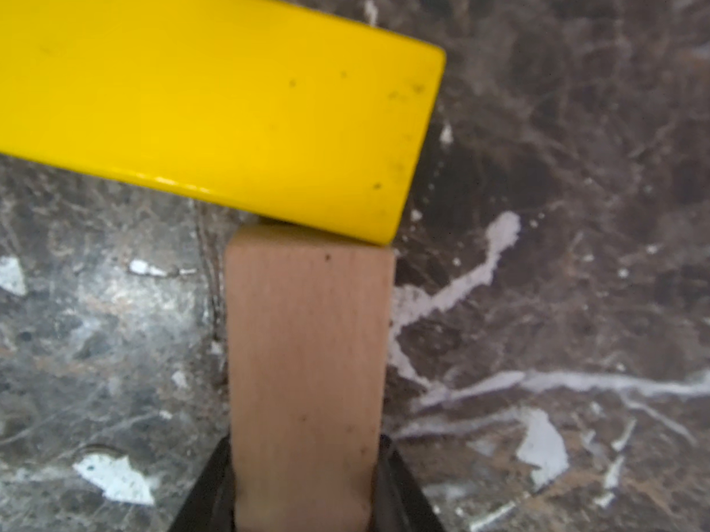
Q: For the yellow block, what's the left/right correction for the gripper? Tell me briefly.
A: Estimate: 1.7 inches to the left.
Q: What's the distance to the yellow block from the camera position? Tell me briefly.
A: Looks like 2.2 inches.
